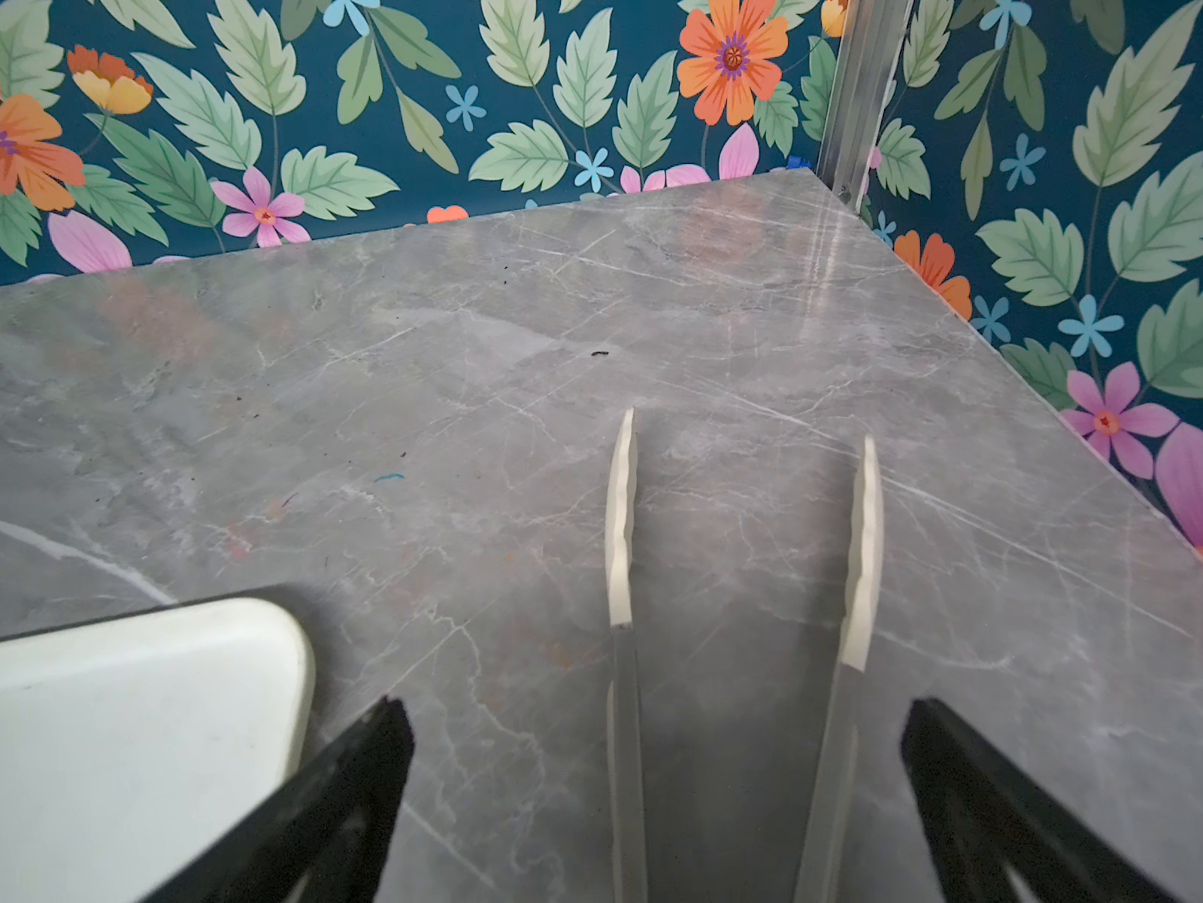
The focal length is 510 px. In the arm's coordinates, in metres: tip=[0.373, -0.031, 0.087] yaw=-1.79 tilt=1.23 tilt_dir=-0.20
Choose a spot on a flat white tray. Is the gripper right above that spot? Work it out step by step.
Flat white tray: pixel (95, 743)
Where the gripper would land: (660, 810)
Offset right in the image ≈ -0.176 m
Offset up in the image ≈ 0.018 m
Image right, in the arm's axes = (cos(yaw), sin(yaw)) = (cos(-1.79), sin(-1.79)) = (-0.217, -0.976)
Image up, in the arm's axes = (-sin(yaw), cos(yaw)) = (0.976, -0.217)
Move = offset right × image right + offset up × image up = -0.176 × (-0.217, -0.976) + 0.018 × (0.976, -0.217) = (0.056, 0.168) m
Goal = tip + move = (0.373, -0.031) + (0.056, 0.168) = (0.429, 0.137) m
Length of the move = √(0.056² + 0.168²) = 0.177 m
Lined up (within 0.02 m)? 0.177 ≥ 0.02, so no
